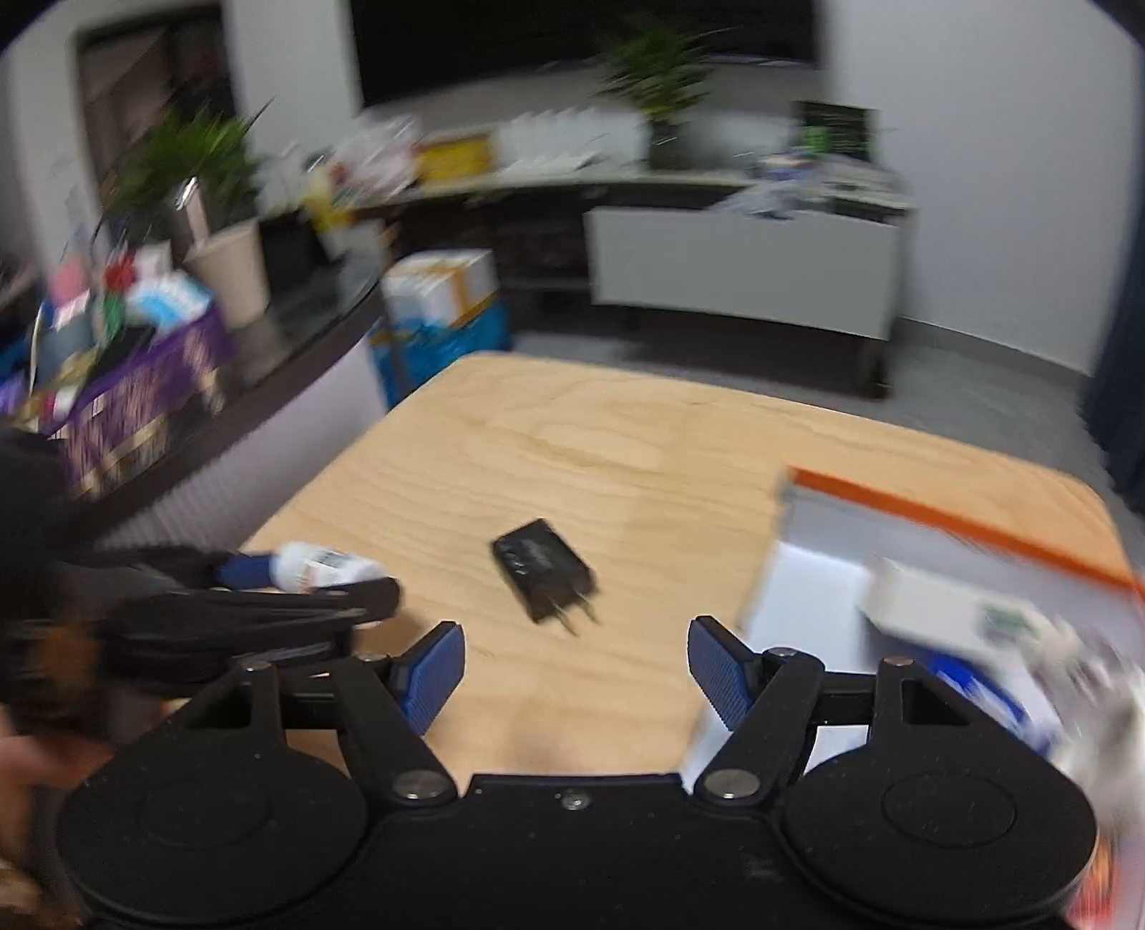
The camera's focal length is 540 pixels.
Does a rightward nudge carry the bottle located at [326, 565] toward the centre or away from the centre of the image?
toward the centre
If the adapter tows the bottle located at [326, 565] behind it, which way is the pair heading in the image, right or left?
right
